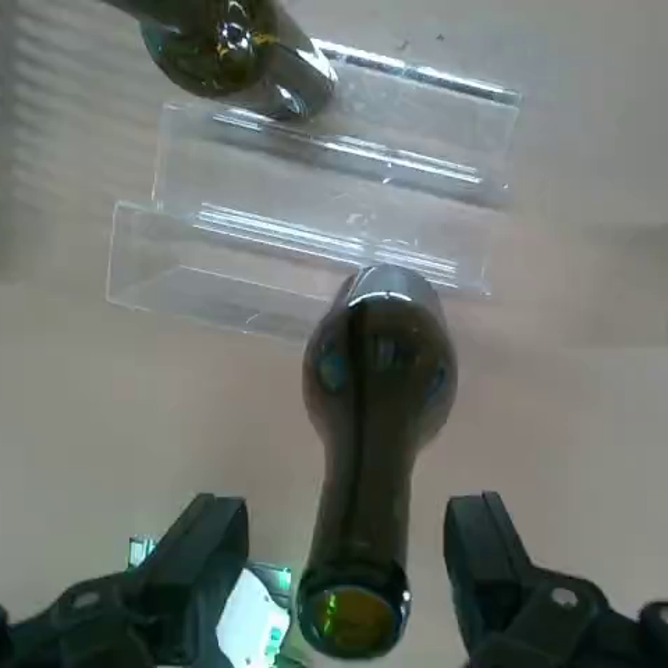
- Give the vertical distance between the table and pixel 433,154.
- Around 0.0cm
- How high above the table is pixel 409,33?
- Around 0.0cm
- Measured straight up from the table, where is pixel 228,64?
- Around 25.0cm
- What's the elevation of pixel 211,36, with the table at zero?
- Around 26.3cm
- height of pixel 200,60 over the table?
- Around 25.6cm
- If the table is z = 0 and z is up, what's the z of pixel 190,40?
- Around 26.7cm
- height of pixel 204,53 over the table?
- Around 25.9cm
